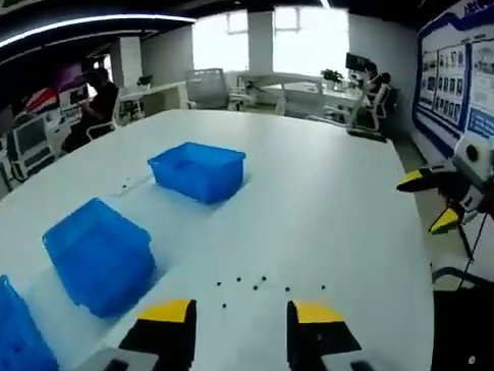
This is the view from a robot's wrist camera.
estimated width of the blue bin at (207, 178): 18.8 centimetres
camera-to-blue bin at (207, 178) distance: 33.4 centimetres
